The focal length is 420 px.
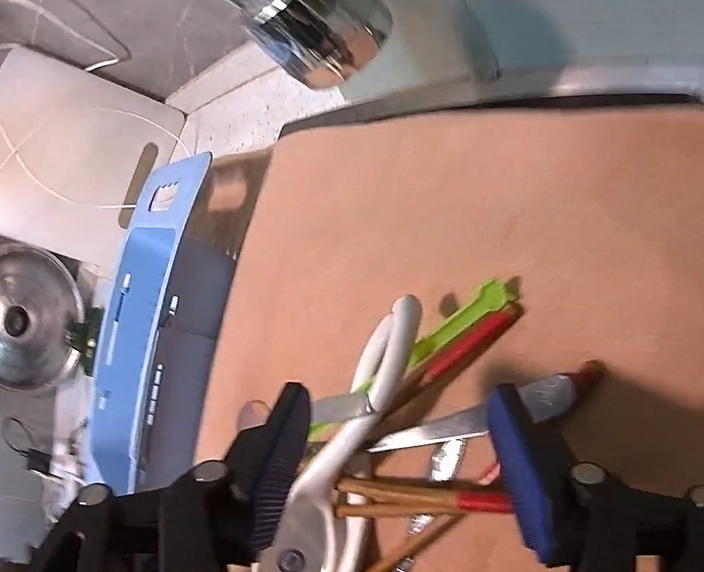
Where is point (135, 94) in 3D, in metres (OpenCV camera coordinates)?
(-0.357, -0.303, 0.554)

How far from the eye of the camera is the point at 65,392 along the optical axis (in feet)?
2.40

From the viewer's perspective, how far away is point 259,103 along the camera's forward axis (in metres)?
0.44

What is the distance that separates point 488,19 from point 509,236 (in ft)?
0.44

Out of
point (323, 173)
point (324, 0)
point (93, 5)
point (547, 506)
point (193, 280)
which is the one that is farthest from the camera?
point (93, 5)

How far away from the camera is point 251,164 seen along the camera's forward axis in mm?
393

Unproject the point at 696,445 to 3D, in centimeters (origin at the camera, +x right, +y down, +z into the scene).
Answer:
(11.7, 5.7, 9.9)

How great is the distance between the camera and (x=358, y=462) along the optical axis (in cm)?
18.9

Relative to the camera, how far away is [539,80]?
211 millimetres

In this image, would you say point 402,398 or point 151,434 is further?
point 151,434

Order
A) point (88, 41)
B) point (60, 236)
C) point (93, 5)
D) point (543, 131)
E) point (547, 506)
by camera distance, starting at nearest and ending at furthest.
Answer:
point (547, 506), point (543, 131), point (93, 5), point (88, 41), point (60, 236)

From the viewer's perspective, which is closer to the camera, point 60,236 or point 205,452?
point 205,452

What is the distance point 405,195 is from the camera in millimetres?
220

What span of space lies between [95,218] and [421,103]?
0.53 m

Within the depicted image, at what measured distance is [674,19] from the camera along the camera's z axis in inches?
5.12

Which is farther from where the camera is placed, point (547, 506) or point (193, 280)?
point (193, 280)

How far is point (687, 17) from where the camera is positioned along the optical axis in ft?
0.40

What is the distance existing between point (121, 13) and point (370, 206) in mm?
436

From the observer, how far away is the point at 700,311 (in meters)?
0.11

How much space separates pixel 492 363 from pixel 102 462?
42.1 centimetres

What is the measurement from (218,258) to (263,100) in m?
0.22

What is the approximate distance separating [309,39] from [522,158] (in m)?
0.11

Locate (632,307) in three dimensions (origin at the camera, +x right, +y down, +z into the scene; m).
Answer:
(0.103, 0.008, 0.129)
